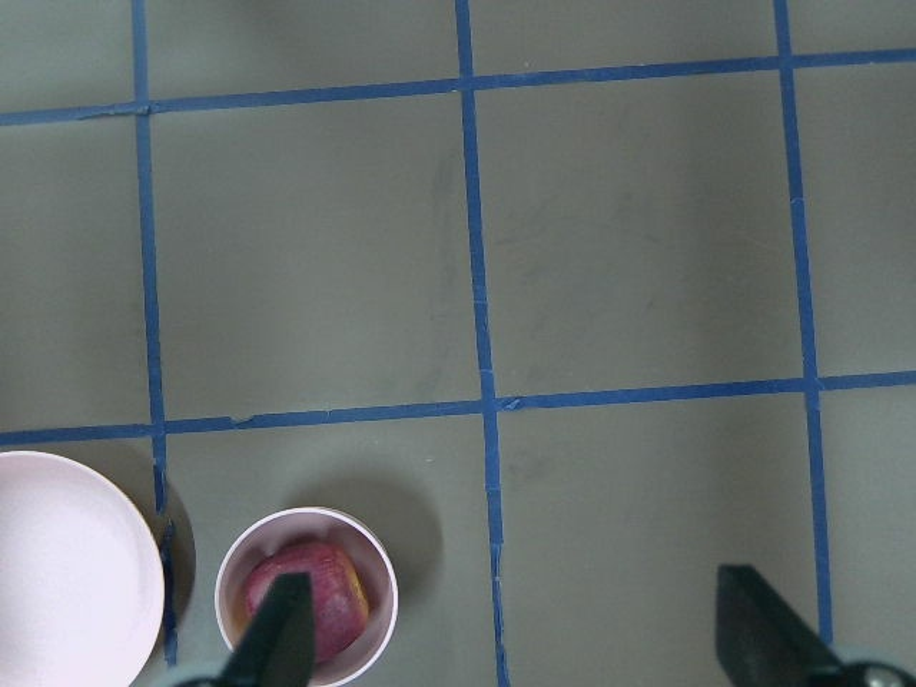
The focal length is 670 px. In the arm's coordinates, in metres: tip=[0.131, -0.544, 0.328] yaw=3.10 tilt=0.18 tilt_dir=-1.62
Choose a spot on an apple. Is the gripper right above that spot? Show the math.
Apple: at (338, 597)
Going straight down, the gripper lands at: (482, 457)
Offset right in the image: about -0.096 m
Offset up in the image: about -0.082 m
Image right, in the arm's axes = (cos(yaw), sin(yaw)) = (cos(3.10), sin(3.10)) = (-0.999, 0.042)
Image up, in the arm's axes = (-sin(yaw), cos(yaw)) = (-0.042, -0.999)
Move = offset right * image right + offset up * image up = -0.096 * (-0.999, 0.042) + (-0.082) * (-0.042, -0.999) = (0.099, 0.078) m
Goal = tip + move = (0.131, -0.544) + (0.099, 0.078) = (0.230, -0.466) m
Distance to move = sqrt(0.099^2 + 0.078^2) = 0.126 m
Lined up (within 0.02 m)? 0.126 >= 0.02, so no
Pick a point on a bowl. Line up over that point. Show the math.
Bowl: at (291, 525)
Going straight down, the gripper lands at: (482, 457)
Offset right in the image: about -0.136 m
Offset up in the image: about -0.044 m
Image right, in the arm's axes = (cos(yaw), sin(yaw)) = (cos(3.10), sin(3.10)) = (-0.999, 0.042)
Image up, in the arm's axes = (-sin(yaw), cos(yaw)) = (-0.042, -0.999)
Move = offset right * image right + offset up * image up = -0.136 * (-0.999, 0.042) + (-0.044) * (-0.042, -0.999) = (0.138, 0.038) m
Goal = tip + move = (0.131, -0.544) + (0.138, 0.038) = (0.269, -0.506) m
Distance to move = sqrt(0.138^2 + 0.038^2) = 0.143 m
Lined up before the move (within 0.02 m)? 0.143 >= 0.02, so no
